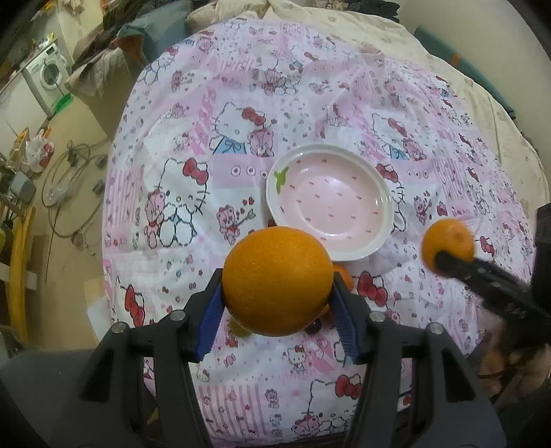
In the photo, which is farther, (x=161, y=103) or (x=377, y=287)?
(x=161, y=103)

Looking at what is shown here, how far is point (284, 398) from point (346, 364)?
0.09 metres

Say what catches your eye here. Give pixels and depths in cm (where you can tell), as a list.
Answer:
- large orange (277, 281): 8.9 cm
- Hello Kitty tablecloth (179, 145): 29.6 cm
- washing machine (48, 74)
- pink plate (378, 203): 31.3 cm
- smaller orange fruit (344, 277)

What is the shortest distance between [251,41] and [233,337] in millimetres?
700

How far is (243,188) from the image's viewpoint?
0.29 m

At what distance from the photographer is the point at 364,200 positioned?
325mm

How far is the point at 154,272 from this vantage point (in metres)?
0.23

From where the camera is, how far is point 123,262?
247 millimetres

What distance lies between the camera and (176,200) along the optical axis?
10.72 inches

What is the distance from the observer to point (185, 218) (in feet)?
0.87

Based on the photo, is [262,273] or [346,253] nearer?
[262,273]

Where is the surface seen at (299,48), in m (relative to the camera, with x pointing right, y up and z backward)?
(0.066, 0.512, -0.474)

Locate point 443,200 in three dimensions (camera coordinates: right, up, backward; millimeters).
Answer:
(334, 42, -329)

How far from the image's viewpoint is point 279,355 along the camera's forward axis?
8.60 inches

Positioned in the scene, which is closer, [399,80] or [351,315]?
[351,315]

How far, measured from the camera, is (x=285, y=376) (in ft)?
0.67

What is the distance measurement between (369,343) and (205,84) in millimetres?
453

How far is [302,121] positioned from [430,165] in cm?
28.6
